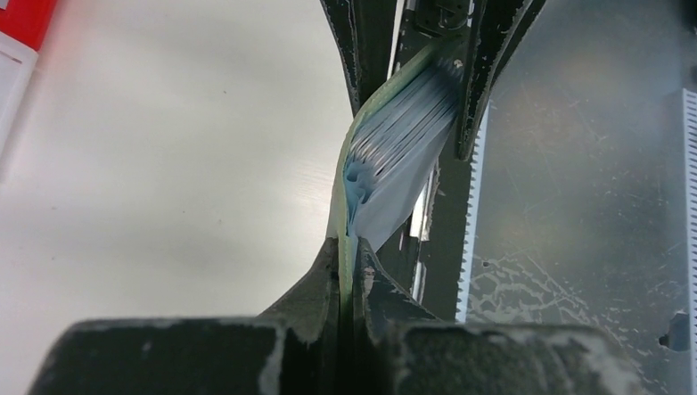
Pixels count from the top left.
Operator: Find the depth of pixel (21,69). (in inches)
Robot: 12.7
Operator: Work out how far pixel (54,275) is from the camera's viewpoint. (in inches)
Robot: 12.9
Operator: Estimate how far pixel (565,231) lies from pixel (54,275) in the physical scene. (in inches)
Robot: 21.4
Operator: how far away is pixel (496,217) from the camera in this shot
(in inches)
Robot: 17.9
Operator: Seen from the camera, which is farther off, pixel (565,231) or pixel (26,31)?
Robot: pixel (565,231)
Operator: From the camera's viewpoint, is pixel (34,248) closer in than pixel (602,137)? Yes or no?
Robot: Yes
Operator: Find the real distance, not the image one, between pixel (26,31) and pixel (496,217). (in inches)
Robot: 19.4
